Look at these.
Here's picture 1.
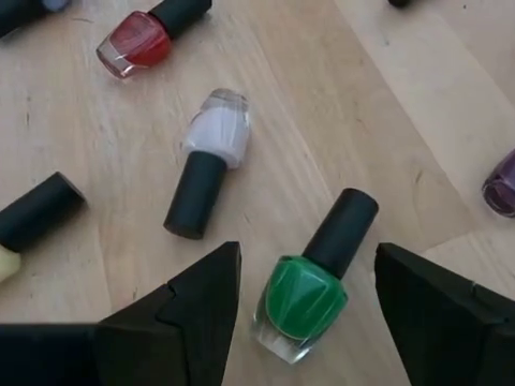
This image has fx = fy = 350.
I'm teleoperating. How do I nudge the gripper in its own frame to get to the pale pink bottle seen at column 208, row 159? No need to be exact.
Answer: Left 3cm / up 2cm / forward 3cm.
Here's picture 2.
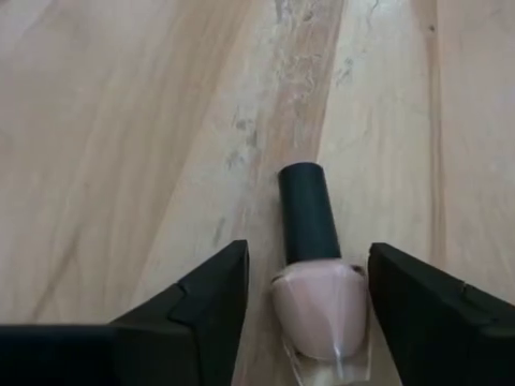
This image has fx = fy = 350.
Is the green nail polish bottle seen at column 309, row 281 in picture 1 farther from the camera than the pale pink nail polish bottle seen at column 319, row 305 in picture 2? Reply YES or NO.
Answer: YES.
